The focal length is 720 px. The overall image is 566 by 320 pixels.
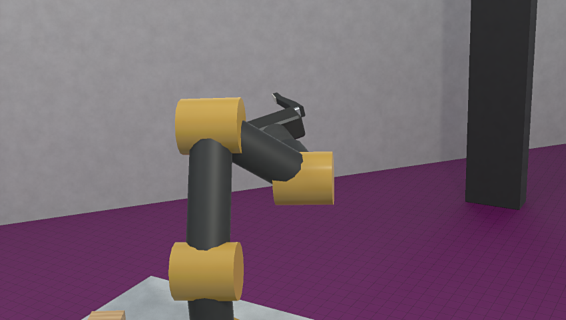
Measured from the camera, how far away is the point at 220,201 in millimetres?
805

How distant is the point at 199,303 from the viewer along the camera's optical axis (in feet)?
2.610

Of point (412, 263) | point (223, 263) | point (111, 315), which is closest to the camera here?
point (223, 263)

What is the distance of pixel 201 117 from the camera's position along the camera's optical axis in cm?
81.4

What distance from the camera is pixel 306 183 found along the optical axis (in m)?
0.861

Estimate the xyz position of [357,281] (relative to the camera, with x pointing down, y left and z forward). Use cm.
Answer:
(44.6, -27.4, 265.6)

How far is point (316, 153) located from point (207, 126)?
14.7 centimetres

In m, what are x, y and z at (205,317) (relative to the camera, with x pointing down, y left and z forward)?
(0.175, 0.086, 0.799)

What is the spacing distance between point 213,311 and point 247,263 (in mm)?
2056

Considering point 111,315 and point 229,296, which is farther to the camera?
point 111,315

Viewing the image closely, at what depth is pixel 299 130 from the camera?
1.024 metres

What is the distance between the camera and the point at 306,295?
257.2 cm

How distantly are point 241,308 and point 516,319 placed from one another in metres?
1.650

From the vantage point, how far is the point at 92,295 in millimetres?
2654

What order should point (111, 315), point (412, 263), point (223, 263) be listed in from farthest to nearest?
1. point (412, 263)
2. point (111, 315)
3. point (223, 263)

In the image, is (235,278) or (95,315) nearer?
(235,278)

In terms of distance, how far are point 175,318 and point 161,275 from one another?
1.890 metres

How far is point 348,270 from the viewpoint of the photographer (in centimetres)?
274.0

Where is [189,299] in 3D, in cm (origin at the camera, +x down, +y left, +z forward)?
(15.4, 10.3, 79.7)

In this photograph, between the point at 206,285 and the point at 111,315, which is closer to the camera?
the point at 206,285

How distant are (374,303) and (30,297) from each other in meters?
1.261

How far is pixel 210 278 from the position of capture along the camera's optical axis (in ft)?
2.545

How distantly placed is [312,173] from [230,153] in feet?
0.336
